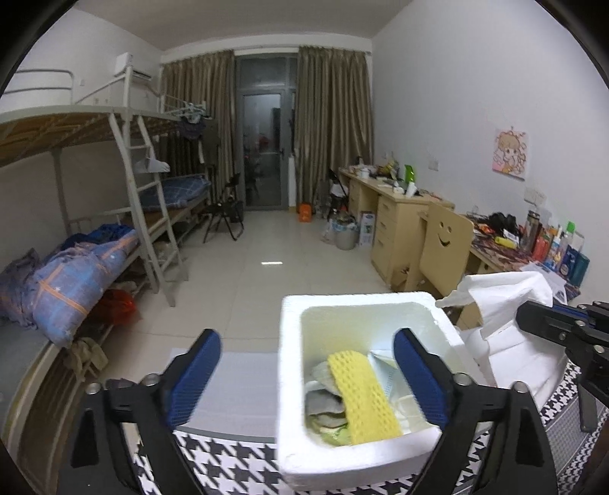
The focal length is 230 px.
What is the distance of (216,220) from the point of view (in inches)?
122.70

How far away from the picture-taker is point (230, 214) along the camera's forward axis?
3.042 meters

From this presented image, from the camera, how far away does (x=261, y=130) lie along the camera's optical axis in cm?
311.9

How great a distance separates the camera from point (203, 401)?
0.274 metres

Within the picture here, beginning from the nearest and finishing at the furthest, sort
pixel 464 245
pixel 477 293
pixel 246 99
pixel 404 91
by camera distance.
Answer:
pixel 477 293 < pixel 464 245 < pixel 404 91 < pixel 246 99

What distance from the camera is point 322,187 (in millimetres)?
3079

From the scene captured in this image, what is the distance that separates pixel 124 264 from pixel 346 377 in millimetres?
1575

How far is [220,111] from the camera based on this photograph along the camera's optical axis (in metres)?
2.703

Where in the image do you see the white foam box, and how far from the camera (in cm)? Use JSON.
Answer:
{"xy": [291, 380], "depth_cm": 15.6}

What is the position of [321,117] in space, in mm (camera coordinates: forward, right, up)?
(2940, 227, 2159)

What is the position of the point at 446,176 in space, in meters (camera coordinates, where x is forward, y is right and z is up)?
(1.640, 1.195, 0.760)

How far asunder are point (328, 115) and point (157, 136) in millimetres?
2666

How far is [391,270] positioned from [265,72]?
3.363 m

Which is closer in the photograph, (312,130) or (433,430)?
(433,430)

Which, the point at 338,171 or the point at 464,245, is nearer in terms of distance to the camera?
the point at 464,245

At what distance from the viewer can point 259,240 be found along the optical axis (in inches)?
104.84

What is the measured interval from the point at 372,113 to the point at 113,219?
3643 millimetres

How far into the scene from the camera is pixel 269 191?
3.587m

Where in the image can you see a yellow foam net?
(361, 399)
